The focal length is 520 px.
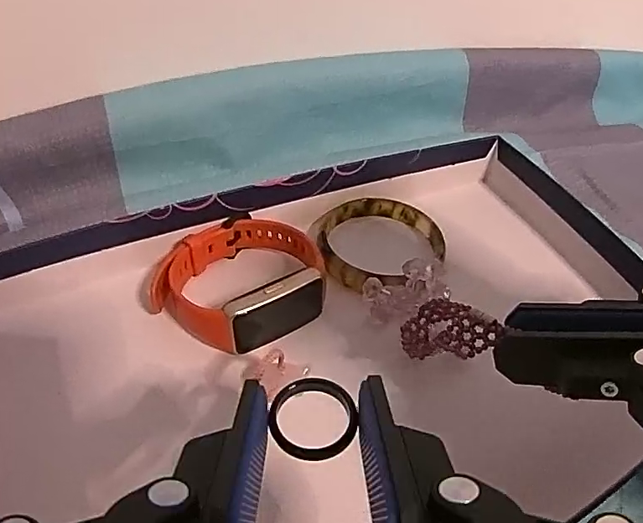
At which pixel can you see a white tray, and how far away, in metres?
[71,392], 0.180 metres

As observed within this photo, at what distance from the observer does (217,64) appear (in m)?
0.294

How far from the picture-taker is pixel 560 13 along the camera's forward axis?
377 millimetres

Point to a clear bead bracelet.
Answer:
[402,292]

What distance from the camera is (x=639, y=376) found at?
0.110 metres

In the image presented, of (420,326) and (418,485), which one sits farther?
(420,326)

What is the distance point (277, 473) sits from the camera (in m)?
0.166

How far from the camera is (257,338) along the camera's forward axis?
198mm

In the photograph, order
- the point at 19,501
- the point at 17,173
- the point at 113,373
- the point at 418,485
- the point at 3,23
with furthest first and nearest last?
the point at 17,173
the point at 3,23
the point at 113,373
the point at 19,501
the point at 418,485

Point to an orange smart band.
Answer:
(239, 283)

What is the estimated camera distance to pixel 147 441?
0.170m

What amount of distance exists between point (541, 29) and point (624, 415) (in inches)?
13.05

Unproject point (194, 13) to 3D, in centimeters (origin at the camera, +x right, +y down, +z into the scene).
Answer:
(-7.3, -14.3, 26.7)

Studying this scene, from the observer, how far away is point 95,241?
0.694 feet

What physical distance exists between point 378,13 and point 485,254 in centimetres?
18.0

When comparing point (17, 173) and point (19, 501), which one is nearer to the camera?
point (19, 501)

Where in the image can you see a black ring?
[313,450]

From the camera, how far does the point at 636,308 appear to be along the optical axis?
130 mm

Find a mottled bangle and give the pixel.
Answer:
[377,242]

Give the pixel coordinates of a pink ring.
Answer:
[271,367]

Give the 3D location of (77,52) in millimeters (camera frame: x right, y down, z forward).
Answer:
(-137, -118, 250)

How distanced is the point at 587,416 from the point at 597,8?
0.390 m

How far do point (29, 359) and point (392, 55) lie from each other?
0.291 metres
